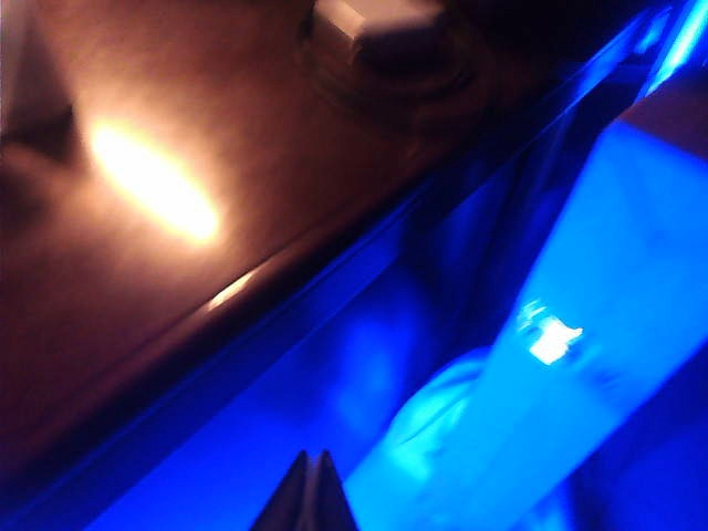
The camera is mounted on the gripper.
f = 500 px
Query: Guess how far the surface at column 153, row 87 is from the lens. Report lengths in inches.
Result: The surface at column 153, row 87 sits about 13.8 in away.
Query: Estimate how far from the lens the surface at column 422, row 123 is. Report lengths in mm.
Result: I'd say 345 mm.
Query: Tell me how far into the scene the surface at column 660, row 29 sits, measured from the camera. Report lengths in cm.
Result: The depth is 58.5 cm.
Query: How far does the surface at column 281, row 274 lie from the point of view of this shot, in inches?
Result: 9.6 in or so.
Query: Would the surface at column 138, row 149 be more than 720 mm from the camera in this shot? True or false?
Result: False
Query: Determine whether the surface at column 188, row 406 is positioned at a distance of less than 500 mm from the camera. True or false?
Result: True
